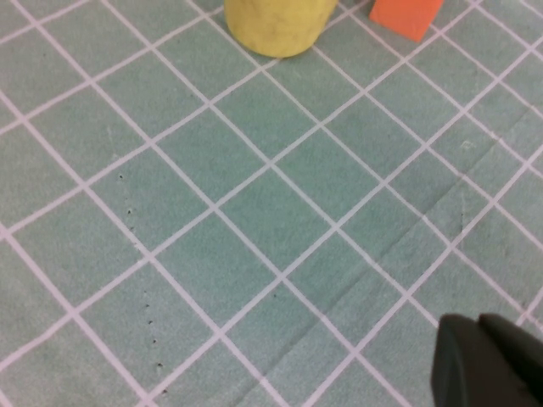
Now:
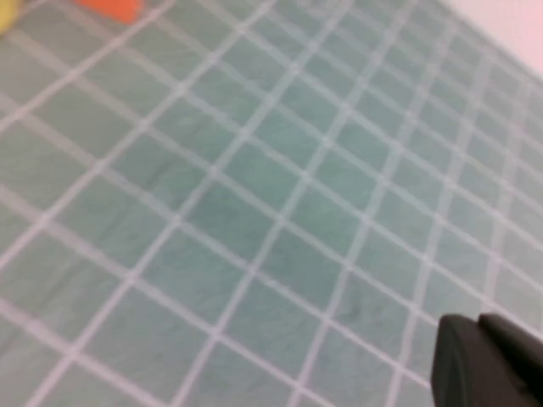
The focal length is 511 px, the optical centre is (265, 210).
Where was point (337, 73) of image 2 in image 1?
out of view
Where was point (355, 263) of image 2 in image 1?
out of view
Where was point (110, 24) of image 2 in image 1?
[400, 41]
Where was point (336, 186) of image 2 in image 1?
out of view
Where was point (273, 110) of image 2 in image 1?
out of view
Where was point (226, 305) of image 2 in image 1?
hidden
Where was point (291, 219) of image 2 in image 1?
out of view
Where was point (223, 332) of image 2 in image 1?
hidden
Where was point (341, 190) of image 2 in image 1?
out of view
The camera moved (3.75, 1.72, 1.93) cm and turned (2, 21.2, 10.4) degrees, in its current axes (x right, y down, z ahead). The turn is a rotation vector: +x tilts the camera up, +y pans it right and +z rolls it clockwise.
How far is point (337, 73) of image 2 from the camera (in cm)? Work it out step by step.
In image 1: out of view, so can't triangulate
Depth by eye ~ 40.3 cm
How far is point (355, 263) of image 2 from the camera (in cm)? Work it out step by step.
In image 1: out of view, so can't triangulate
Depth by eye ~ 30.6 cm
